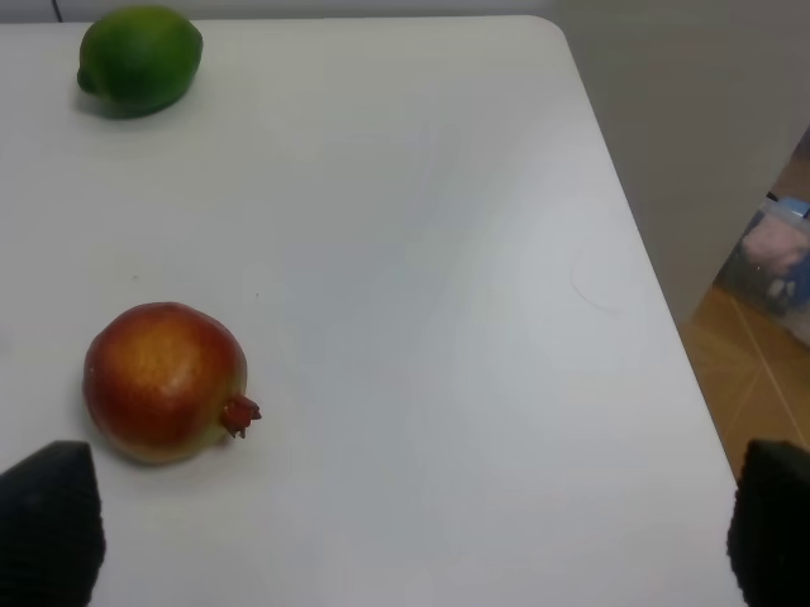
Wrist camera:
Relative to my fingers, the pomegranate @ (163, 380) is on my left.
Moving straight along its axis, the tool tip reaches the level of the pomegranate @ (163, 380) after 20.1 cm.
